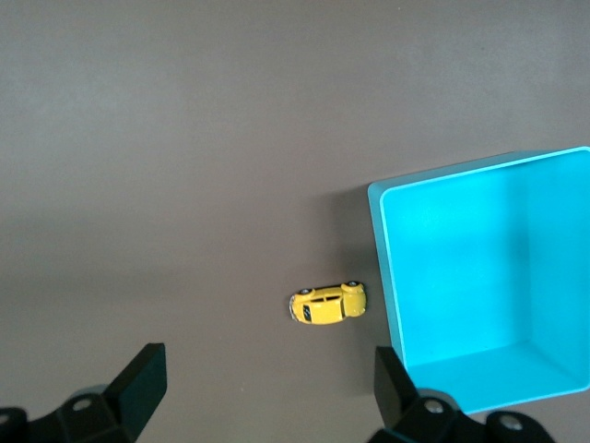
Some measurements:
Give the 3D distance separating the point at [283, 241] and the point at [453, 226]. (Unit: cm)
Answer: 24.2 cm
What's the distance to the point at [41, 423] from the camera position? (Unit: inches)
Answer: Close to 4.1 in.
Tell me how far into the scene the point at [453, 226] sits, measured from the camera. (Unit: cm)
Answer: I'd say 50.5 cm.
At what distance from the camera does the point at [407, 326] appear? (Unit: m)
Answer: Somewhere near 0.543 m.
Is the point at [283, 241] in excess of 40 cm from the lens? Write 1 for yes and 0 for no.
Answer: 1
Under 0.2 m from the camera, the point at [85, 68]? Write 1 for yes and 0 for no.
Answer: 0
